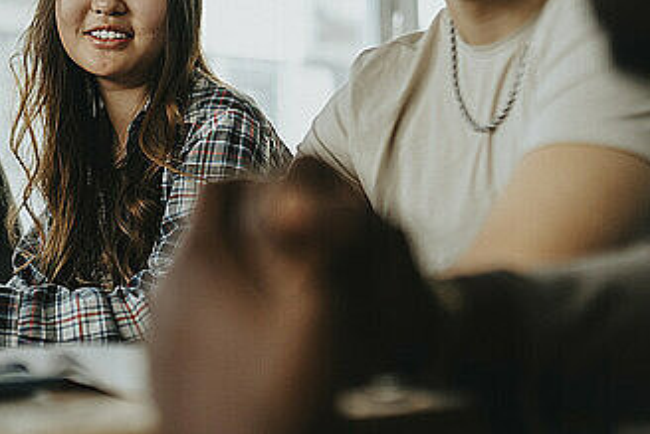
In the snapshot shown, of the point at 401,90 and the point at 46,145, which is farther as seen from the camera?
the point at 46,145

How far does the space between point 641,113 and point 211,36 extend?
2.81 metres

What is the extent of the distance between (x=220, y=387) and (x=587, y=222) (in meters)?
0.44

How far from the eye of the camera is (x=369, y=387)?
0.98 ft

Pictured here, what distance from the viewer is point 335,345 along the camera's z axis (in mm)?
258

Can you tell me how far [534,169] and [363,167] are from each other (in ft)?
1.17

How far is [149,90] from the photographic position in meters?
1.48

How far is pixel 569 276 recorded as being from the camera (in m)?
0.44

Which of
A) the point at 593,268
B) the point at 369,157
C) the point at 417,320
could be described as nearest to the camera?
the point at 417,320

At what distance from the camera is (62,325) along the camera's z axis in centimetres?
104

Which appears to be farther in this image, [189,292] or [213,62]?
[213,62]

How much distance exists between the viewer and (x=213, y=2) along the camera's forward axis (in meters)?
3.40

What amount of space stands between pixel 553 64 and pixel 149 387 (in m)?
0.60

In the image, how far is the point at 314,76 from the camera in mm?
3596

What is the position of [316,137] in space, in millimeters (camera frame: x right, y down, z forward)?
(-9, -76, 1132)

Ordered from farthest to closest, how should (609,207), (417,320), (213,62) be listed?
(213,62) → (609,207) → (417,320)

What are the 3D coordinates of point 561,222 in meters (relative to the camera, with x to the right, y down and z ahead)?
(0.13, 0.00, 0.67)

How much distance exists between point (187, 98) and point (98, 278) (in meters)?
0.26

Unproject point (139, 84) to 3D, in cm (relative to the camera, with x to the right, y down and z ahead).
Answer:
(-24, -17, 149)

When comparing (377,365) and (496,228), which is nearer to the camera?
(377,365)

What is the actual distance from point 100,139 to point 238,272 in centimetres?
129

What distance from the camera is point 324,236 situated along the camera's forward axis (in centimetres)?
25

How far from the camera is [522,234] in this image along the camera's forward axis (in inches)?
26.5
